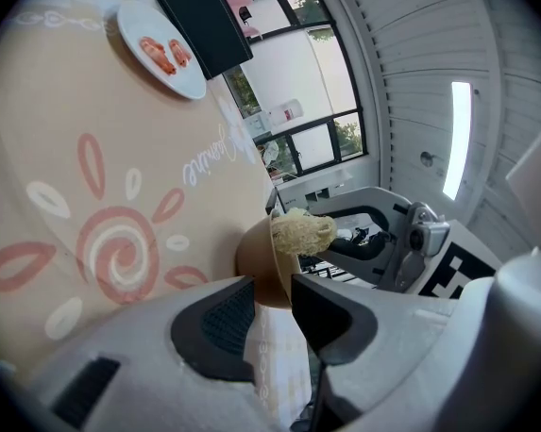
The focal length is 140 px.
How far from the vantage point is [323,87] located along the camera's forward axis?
1.867m

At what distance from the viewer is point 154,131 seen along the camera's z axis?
80 mm

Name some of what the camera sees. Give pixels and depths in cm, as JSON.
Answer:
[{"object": "scrubber", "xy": [301, 233], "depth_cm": 13.5}]

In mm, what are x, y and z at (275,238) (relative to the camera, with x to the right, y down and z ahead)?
(5, 22, 139)

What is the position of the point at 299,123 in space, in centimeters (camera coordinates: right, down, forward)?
(54.4, -172.7, 230.5)

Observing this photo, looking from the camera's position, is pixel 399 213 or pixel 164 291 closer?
pixel 164 291

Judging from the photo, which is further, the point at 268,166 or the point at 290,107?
the point at 268,166

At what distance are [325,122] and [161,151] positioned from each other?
297.0cm

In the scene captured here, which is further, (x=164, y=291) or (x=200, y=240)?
(x=200, y=240)

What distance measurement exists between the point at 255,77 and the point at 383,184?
337.0 cm

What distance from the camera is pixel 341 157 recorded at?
2675mm

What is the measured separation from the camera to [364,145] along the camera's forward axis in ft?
8.163

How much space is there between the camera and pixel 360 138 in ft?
7.913

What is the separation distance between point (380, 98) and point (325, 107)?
1017mm

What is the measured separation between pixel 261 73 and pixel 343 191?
8.369ft

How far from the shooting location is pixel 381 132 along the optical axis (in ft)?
6.382

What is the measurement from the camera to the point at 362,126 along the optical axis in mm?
2242

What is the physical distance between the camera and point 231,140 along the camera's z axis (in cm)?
24.1
